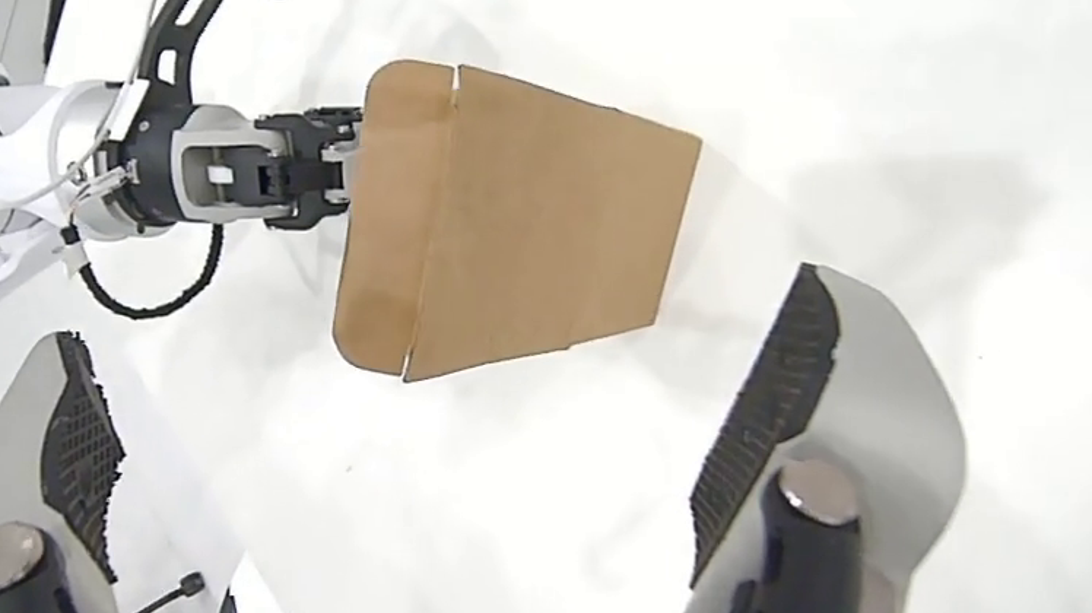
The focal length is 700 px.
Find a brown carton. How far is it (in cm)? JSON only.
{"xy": [514, 222], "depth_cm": 19.0}
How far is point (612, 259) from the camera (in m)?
0.245
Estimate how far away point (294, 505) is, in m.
0.459
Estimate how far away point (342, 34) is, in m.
0.405
